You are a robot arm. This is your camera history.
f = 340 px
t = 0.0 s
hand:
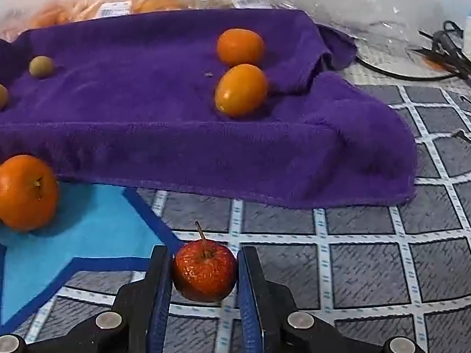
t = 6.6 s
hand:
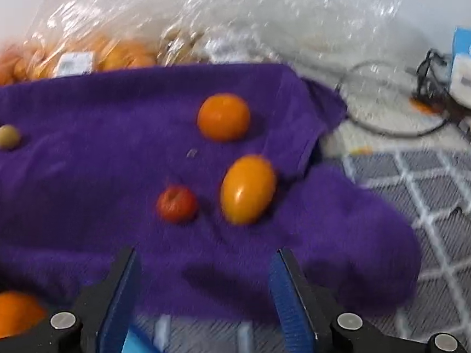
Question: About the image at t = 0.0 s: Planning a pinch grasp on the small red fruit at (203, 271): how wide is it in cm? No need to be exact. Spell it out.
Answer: Two centimetres.

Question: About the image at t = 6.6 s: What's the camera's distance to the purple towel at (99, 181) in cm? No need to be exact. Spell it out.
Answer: Twenty-four centimetres.

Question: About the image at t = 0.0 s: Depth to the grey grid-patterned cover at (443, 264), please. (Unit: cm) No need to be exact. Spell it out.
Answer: Thirteen centimetres.

